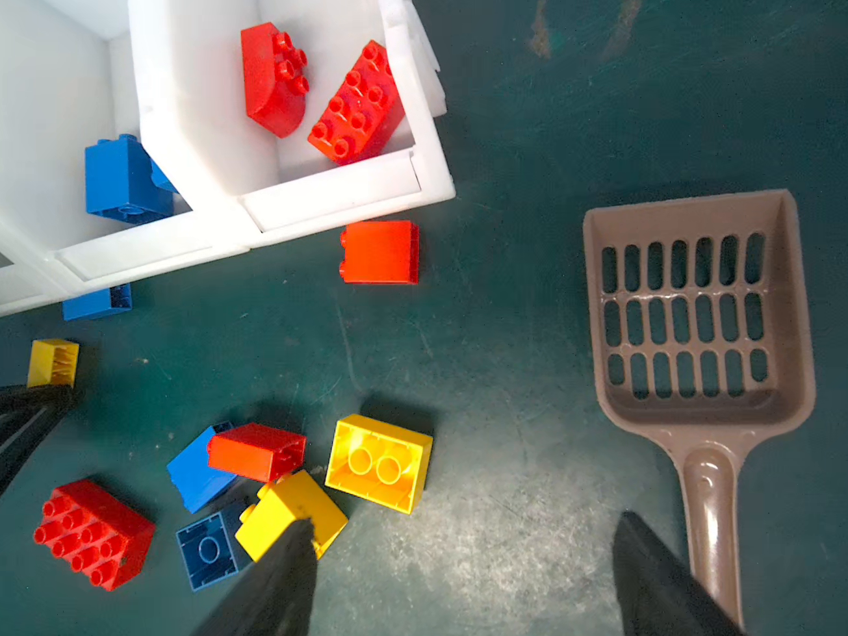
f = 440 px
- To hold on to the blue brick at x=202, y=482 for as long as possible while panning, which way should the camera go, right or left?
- Left
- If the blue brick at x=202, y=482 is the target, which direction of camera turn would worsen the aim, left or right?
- Right
